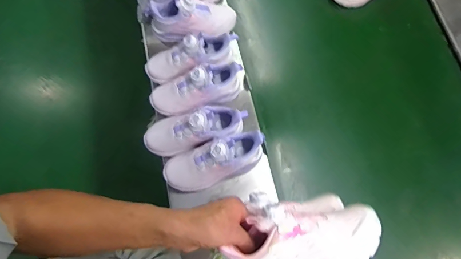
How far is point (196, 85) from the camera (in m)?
0.692
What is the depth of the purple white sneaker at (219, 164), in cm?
68.8
